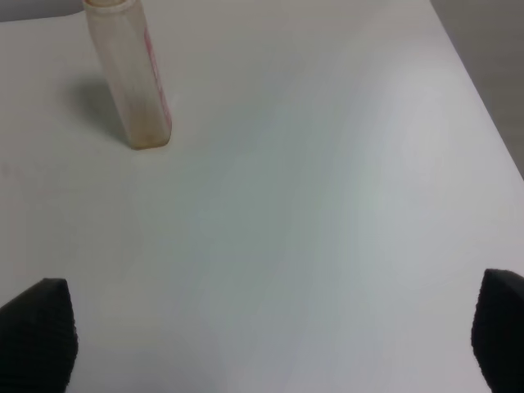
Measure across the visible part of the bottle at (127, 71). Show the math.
Real size ≈ 4.2 cm
Edge pixels: (106, 77), (156, 64)
Size in the image = √((156 − 106)² + (77 − 64)²) = 52 px
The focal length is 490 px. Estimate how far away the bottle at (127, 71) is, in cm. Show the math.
Depth = focal length × real size / size in the image = 490 × 4.2 / 52 = 39.6 cm
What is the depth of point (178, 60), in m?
0.551
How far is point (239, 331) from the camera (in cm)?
35.1
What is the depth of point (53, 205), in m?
0.426
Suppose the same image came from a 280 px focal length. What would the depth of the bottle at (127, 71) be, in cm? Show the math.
Depth = focal length × real size / size in the image = 280 × 4.2 / 52 = 22.6 cm
